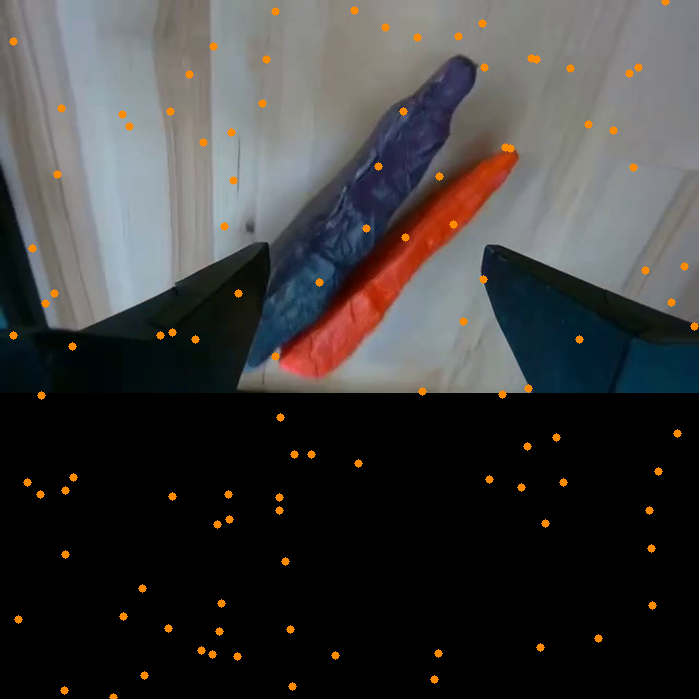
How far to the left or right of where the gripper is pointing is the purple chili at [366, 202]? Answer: From here, 0.5 cm left.
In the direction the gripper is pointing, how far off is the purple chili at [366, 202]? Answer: Something like 2.9 cm.
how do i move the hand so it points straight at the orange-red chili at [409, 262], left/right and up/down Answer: It needs 1.5 cm right and 2.1 cm down.
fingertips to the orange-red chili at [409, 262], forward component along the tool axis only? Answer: Still 3.6 cm.
